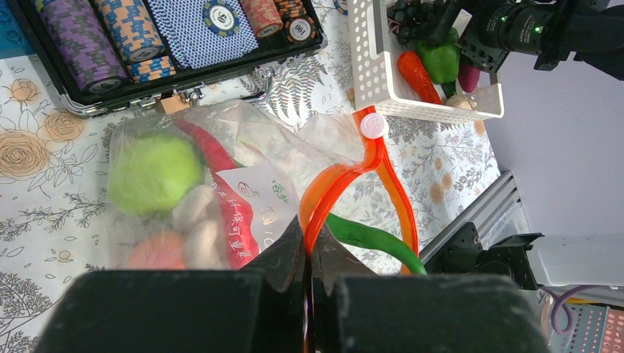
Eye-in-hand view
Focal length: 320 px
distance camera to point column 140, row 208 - 27.1 centimetres
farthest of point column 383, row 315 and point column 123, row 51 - point column 123, row 51
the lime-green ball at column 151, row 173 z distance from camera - 26.1 centimetres
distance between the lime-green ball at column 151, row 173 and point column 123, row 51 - 11.7 centimetres
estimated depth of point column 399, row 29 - 52.2 centimetres
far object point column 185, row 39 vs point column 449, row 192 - point column 449, row 192
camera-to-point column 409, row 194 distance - 52.5 centimetres
